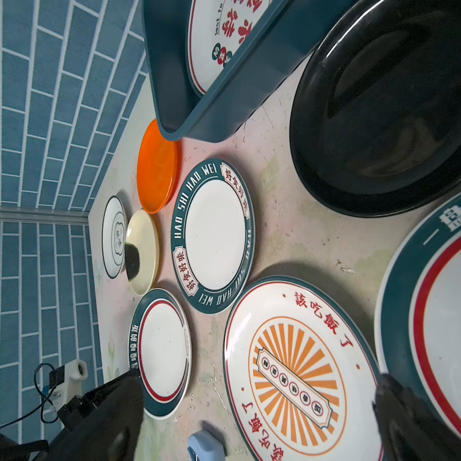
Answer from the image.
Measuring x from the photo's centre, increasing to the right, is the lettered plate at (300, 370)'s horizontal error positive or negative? Positive
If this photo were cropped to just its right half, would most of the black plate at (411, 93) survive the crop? Yes
